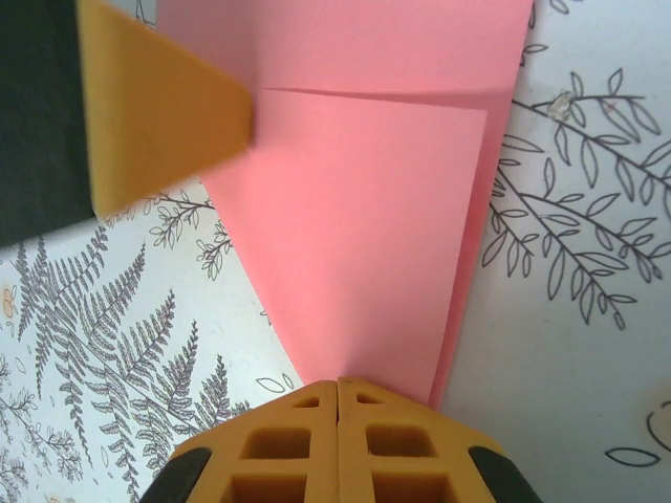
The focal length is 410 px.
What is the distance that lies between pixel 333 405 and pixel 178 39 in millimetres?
100

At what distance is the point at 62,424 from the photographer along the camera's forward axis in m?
0.17

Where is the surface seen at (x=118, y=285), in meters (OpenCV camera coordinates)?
(-0.073, 0.012, 0.138)

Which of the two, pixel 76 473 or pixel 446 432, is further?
pixel 76 473

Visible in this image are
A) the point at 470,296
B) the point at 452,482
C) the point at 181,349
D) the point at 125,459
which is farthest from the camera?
the point at 125,459

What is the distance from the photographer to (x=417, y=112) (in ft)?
0.25

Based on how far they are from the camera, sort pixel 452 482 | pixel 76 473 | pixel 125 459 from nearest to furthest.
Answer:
1. pixel 452 482
2. pixel 125 459
3. pixel 76 473

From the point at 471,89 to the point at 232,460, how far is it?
0.234ft

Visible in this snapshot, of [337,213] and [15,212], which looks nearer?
[15,212]

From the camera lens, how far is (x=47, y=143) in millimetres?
65

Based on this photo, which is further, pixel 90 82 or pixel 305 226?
pixel 305 226

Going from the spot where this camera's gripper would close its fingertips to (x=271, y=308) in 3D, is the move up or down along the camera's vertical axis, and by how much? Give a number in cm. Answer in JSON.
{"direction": "up", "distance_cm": 2.0}

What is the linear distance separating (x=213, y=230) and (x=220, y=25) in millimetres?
51

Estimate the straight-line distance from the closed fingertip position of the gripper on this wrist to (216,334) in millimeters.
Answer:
42

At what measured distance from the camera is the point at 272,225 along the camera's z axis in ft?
0.32

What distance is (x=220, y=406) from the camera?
11.8cm

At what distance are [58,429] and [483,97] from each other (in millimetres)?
207

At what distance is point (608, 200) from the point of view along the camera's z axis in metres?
0.06

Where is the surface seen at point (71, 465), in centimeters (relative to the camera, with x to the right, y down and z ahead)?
(-11.3, 9.2, 17.4)

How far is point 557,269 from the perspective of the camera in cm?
6.9

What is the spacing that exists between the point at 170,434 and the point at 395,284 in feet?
0.33

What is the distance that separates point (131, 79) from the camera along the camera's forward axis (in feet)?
0.22

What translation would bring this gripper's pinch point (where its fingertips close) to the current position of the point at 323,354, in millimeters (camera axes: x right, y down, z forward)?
(-4, -10, 2)

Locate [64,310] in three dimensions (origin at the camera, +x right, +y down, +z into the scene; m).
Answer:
(-0.107, 0.024, 0.161)

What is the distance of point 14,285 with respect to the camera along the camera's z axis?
0.599 feet

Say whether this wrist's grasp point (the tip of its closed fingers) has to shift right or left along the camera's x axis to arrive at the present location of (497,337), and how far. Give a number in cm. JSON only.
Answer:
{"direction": "right", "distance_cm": 2.9}

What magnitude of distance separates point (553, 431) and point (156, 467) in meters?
0.13
